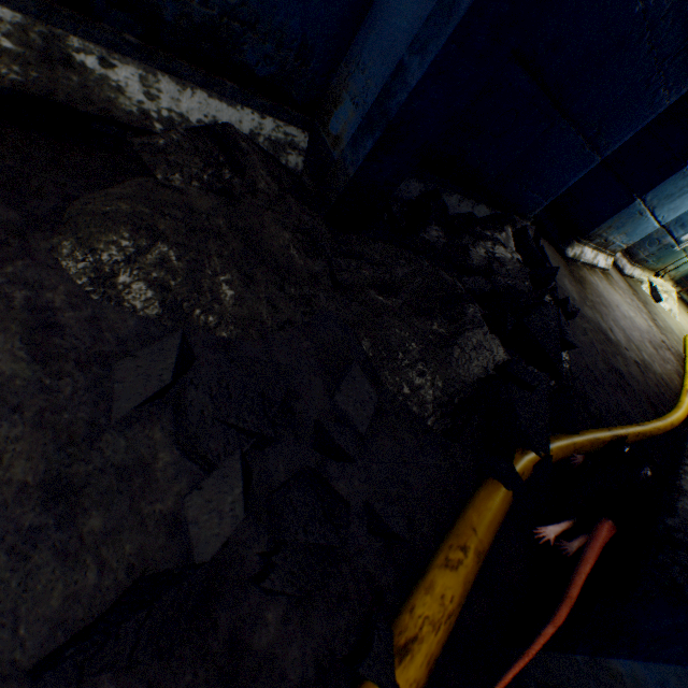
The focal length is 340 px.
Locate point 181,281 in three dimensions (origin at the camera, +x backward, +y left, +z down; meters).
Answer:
(-0.64, 0.31, -0.12)

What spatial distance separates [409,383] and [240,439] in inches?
19.0

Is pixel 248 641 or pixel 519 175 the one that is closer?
pixel 248 641

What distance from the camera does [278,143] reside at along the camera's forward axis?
3.34 feet

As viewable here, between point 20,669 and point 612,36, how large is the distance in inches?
82.4

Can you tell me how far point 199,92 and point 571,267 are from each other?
3189 mm

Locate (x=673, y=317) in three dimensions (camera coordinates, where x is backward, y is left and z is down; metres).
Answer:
(-5.63, -5.40, -0.43)

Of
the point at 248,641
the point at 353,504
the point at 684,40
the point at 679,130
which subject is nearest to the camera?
the point at 248,641

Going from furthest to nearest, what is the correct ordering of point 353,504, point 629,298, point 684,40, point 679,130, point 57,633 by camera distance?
point 629,298 → point 679,130 → point 684,40 → point 353,504 → point 57,633

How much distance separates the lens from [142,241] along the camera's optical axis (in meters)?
0.62

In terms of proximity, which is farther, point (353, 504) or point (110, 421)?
point (353, 504)

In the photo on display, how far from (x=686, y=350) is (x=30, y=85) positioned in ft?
19.6

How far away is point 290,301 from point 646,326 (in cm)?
443

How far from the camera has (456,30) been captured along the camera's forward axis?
2.21 feet

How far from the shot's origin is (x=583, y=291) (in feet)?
9.09

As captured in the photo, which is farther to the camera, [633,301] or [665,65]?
[633,301]

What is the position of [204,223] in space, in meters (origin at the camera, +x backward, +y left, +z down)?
(-0.70, 0.28, -0.25)

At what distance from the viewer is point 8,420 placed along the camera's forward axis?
0.44 metres

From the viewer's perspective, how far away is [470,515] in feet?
2.49

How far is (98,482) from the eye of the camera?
1.52 feet

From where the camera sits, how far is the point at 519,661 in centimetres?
56

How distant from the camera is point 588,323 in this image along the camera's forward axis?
7.76 feet

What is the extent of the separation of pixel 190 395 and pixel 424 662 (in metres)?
0.54
